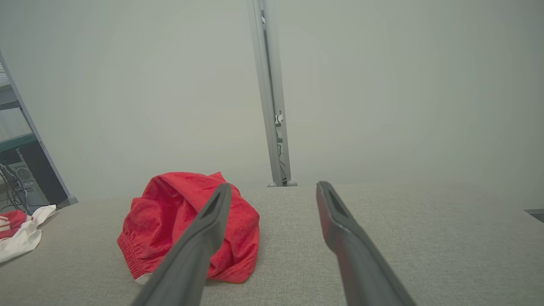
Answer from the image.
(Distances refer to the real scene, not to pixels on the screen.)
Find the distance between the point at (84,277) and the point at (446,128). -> 93.1 cm
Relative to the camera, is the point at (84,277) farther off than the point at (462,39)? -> No
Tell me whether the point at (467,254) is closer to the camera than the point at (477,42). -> Yes
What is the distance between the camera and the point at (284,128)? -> 73.2 cm
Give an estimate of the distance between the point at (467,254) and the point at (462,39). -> 63.0 cm
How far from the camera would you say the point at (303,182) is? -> 77.9 cm
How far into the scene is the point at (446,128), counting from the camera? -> 65.7 cm
